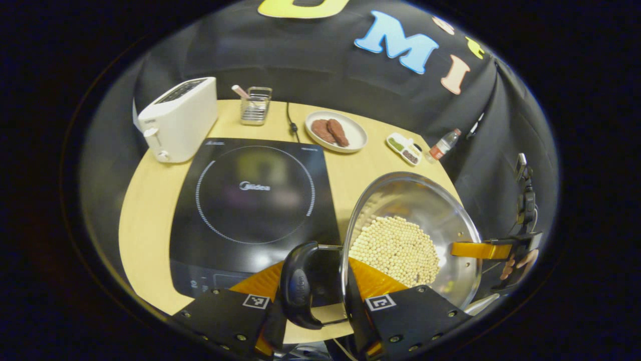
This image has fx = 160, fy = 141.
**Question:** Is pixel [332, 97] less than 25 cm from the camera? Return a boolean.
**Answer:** False

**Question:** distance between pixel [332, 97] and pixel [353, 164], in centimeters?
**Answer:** 27.0 cm

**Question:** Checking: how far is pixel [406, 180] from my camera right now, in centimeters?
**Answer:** 20.4 cm

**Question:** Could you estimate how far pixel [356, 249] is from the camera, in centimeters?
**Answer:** 17.9 cm

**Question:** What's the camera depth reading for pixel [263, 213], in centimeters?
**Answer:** 20.0 cm

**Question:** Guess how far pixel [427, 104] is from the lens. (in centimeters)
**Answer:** 45.4 cm

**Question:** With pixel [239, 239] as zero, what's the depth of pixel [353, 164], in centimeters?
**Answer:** 15.5 cm

